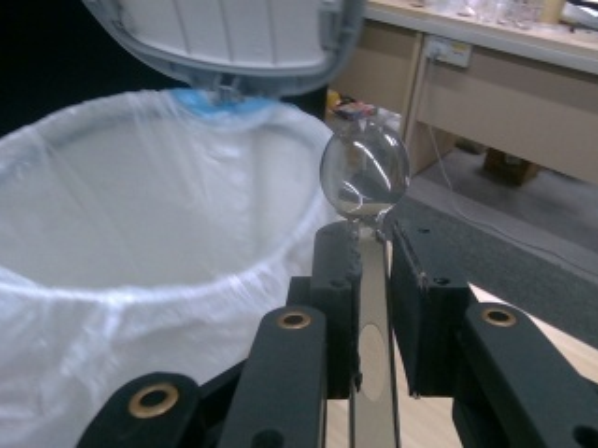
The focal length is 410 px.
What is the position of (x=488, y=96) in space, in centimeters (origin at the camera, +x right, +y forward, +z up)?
(69.5, 142.9, 47.0)

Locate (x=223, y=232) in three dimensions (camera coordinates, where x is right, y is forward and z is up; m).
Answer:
(-0.065, 0.364, -0.007)

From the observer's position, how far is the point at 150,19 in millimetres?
288

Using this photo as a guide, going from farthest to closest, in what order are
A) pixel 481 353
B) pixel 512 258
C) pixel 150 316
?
1. pixel 512 258
2. pixel 150 316
3. pixel 481 353

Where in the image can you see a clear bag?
[79, 215]

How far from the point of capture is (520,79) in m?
1.331

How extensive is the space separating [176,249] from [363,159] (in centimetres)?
29.5

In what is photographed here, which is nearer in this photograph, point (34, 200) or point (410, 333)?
point (410, 333)

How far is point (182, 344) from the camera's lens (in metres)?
0.156

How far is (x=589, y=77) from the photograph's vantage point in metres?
1.192

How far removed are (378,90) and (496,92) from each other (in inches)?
20.29

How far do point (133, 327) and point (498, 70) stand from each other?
1.549 metres

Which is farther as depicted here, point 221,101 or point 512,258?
point 512,258

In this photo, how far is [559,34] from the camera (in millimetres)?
1300

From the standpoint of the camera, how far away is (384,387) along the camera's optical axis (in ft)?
0.262

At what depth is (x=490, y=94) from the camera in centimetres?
142.3

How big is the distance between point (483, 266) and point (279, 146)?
1.371 meters

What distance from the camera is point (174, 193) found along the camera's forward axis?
357mm
